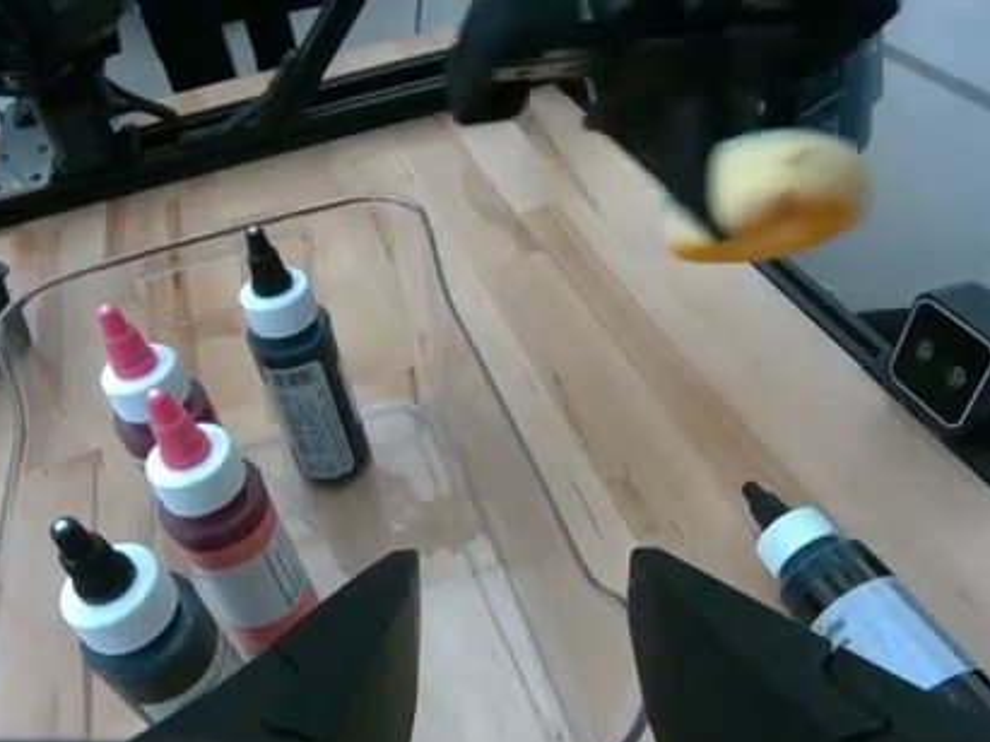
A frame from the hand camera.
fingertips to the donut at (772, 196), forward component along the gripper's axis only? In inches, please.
8.0 inches

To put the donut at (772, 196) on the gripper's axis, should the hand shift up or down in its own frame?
up

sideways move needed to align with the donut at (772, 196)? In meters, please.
0.104 meters right

